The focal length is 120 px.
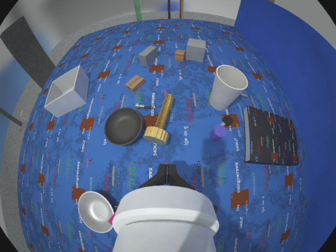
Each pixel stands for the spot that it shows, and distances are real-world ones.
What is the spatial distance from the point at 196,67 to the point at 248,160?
31.5 cm

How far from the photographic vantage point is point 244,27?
485 millimetres

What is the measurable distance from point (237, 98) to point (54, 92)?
611 mm

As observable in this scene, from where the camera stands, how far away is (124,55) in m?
0.402

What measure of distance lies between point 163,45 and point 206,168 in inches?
18.31

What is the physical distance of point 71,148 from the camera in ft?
0.843

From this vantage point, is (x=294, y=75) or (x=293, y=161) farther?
(x=294, y=75)

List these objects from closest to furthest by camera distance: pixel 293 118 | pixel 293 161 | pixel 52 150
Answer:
pixel 293 161 < pixel 52 150 < pixel 293 118

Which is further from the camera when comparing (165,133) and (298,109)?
(298,109)

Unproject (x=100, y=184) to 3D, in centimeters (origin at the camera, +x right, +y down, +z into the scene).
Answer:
(-15.2, 13.2, 22.3)

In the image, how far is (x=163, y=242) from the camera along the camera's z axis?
0.131ft

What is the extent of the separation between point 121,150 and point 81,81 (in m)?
0.261

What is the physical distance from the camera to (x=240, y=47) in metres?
0.438

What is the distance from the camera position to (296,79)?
25.3 centimetres

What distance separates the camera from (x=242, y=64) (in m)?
0.380

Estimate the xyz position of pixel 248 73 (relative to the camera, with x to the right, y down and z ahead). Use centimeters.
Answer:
(30.6, -19.9, 35.8)

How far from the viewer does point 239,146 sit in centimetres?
25.2

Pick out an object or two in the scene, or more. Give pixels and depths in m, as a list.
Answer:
- cup (224, 91): 0.218 m
- block (135, 83): 0.310 m
- bowl (123, 126): 0.275 m
- key (226, 121): 0.276 m
- cylinder (217, 133): 0.232 m
- bolt (156, 132): 0.221 m
